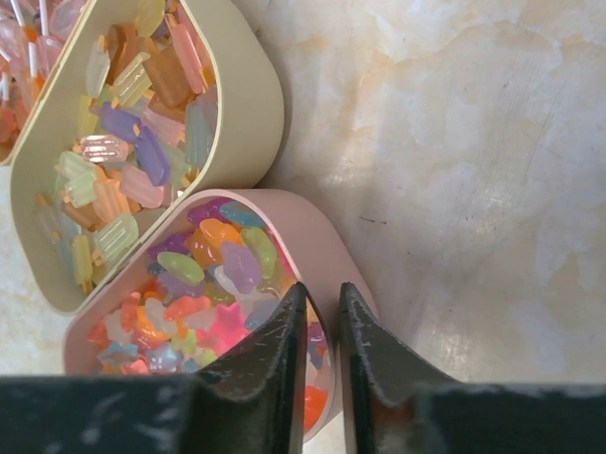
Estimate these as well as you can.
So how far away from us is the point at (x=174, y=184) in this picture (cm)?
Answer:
20.5
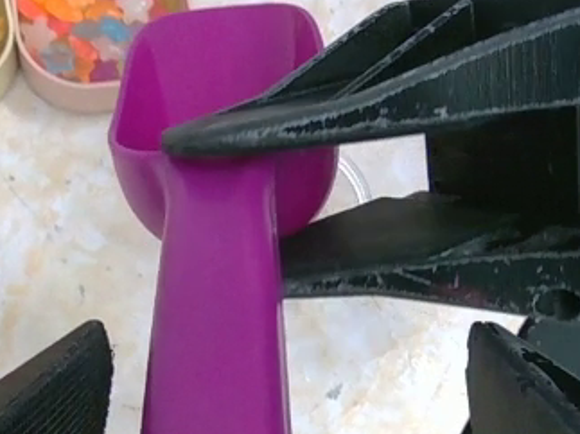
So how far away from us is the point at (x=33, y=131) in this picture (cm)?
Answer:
45.7
